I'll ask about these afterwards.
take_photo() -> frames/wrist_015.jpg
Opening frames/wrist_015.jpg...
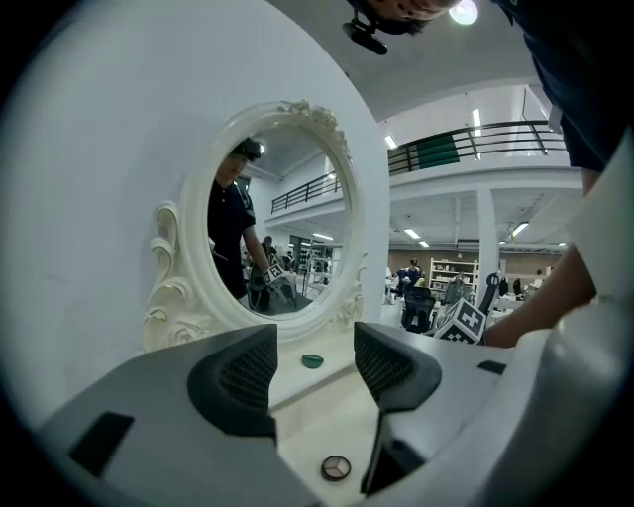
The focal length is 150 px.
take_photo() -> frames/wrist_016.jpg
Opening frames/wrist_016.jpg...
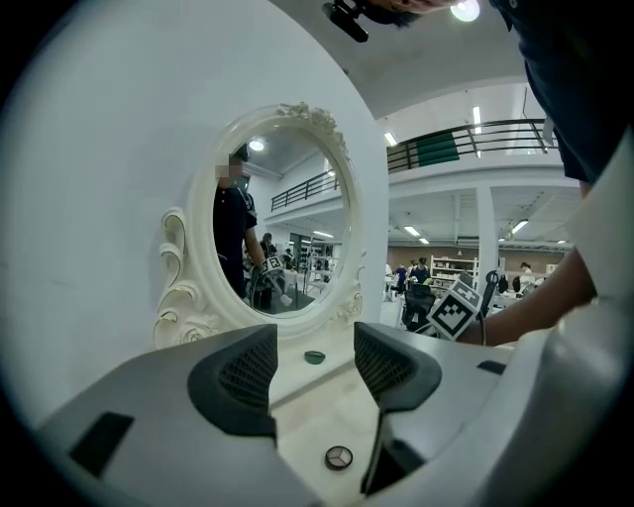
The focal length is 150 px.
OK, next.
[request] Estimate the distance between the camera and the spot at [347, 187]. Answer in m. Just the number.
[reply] 0.543
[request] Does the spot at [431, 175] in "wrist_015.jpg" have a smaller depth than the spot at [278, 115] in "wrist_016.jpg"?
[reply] No.
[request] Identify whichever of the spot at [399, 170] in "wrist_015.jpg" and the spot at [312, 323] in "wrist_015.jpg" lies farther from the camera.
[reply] spot at [399, 170] in "wrist_015.jpg"
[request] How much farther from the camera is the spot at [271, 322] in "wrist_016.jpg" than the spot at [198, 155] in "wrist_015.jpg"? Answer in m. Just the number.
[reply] 0.134
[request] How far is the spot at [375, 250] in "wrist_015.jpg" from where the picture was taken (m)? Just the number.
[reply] 0.696
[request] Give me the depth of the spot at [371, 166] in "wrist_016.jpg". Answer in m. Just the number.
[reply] 0.691
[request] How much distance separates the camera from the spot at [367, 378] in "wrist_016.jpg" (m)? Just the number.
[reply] 0.070
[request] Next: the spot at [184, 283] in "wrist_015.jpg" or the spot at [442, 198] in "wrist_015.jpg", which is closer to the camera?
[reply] spot at [184, 283] in "wrist_015.jpg"
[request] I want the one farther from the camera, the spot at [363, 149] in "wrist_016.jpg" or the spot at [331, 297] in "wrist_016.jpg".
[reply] spot at [363, 149] in "wrist_016.jpg"
